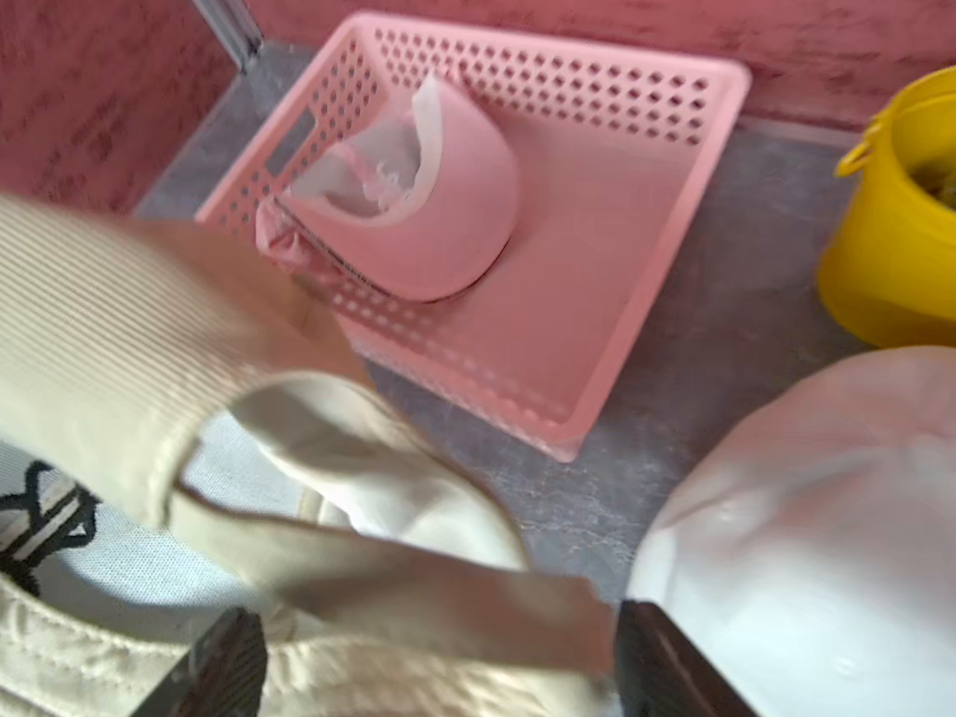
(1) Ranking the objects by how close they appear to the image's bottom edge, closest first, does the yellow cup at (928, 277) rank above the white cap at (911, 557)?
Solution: no
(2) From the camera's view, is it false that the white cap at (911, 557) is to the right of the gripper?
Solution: no
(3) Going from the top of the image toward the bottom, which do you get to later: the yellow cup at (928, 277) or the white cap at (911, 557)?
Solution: the white cap
